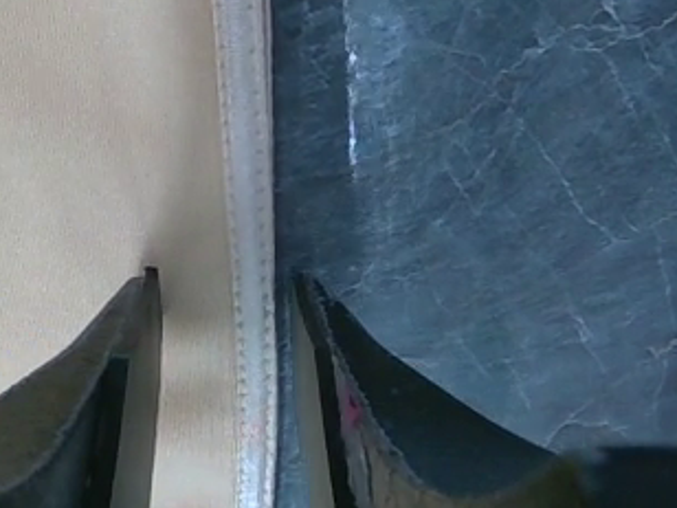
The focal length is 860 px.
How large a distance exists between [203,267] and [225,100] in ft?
0.103

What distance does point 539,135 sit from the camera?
14.8 centimetres

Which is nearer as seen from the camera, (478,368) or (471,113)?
(471,113)

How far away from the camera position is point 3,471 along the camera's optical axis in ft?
0.225

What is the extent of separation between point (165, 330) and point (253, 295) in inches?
0.70

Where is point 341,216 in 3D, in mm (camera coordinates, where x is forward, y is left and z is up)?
(150, 0, 7)

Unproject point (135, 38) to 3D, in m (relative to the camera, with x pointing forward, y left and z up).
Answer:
(0.129, 0.032, 0.033)

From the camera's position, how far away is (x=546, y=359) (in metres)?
0.171

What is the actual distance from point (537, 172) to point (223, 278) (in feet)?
0.188

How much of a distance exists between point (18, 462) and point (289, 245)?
83mm

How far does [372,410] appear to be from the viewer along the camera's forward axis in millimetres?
91

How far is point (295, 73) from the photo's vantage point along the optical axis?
136mm

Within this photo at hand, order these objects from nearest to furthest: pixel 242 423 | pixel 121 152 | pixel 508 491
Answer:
1. pixel 508 491
2. pixel 121 152
3. pixel 242 423

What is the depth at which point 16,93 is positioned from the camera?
13.0cm

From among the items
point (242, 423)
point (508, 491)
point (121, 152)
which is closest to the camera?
point (508, 491)

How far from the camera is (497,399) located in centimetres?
17.4

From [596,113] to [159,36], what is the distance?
0.240ft

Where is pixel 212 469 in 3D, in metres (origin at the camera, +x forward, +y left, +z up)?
(0.173, 0.025, -0.043)

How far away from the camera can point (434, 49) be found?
0.137 metres

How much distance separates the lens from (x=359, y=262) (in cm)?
15.5

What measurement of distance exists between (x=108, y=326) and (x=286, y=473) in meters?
0.072

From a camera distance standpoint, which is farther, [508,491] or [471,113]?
[471,113]
